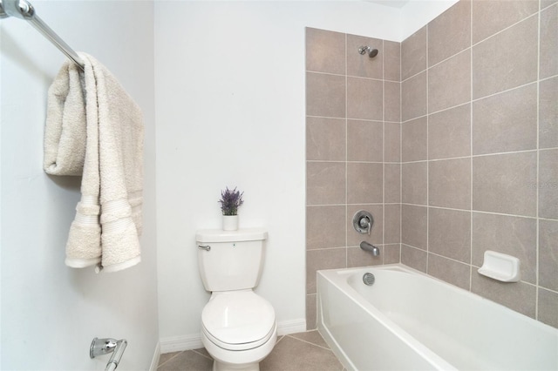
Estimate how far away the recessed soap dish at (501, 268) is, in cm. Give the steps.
Endpoints: (479, 268), (519, 279)
True size ≈ 20.8 cm
Size in the image = √((519 − 479)² + (279 − 268)²) = 41 px
Focal length ≈ 240 px
Distance from the camera = focal length × true size ÷ size in the image = 240 × 20.8 ÷ 41 = 121.8 cm
